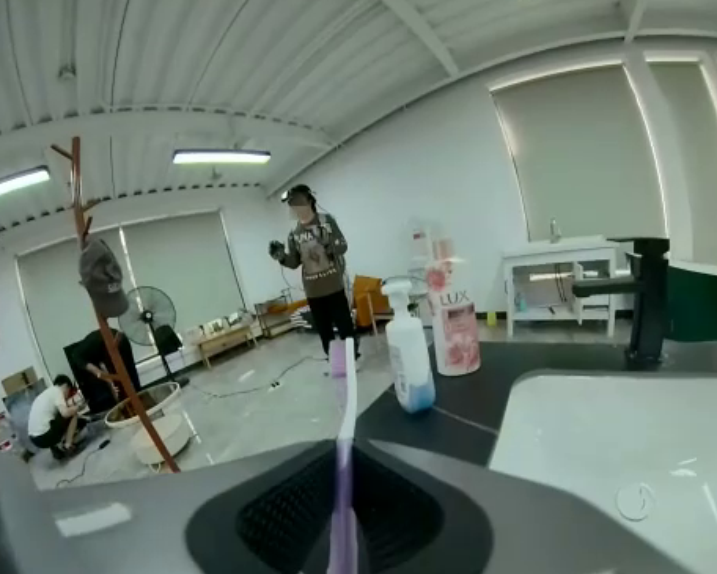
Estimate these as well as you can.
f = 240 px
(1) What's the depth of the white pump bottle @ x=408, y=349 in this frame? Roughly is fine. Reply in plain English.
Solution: Depth: 0.3 metres.
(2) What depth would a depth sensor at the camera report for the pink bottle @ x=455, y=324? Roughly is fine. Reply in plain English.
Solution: About 0.3 metres.
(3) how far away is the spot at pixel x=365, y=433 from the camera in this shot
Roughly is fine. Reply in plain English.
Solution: It's about 0.3 metres away.
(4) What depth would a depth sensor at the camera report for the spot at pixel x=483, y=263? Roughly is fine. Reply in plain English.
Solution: Roughly 2.6 metres.
